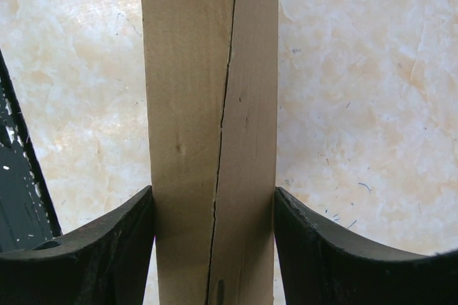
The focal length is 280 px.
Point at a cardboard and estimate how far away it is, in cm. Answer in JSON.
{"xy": [211, 37], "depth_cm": 11.5}
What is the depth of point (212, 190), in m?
0.116
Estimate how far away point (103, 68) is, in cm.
29.5
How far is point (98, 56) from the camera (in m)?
0.294
